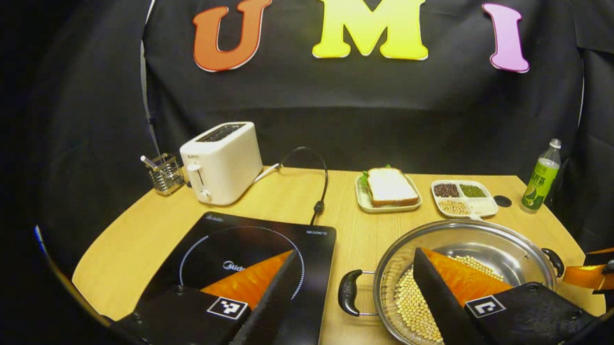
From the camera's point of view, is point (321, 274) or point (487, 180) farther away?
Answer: Point (487, 180)
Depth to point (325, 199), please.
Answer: 22 inches
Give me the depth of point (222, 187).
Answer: 20 inches
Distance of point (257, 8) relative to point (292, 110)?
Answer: 17 inches
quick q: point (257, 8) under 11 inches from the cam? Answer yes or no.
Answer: No
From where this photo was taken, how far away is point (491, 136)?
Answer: 23 inches
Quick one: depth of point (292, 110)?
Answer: 27 inches
